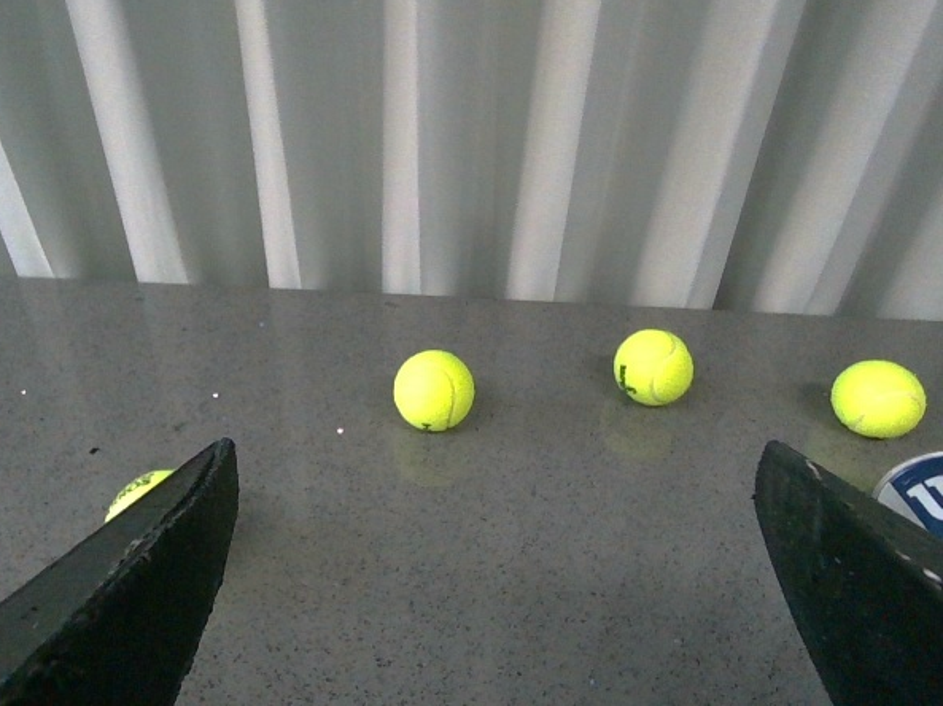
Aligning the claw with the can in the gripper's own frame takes 0.28 m to the right and 0.19 m down.
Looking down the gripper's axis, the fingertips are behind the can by 0.20 m.
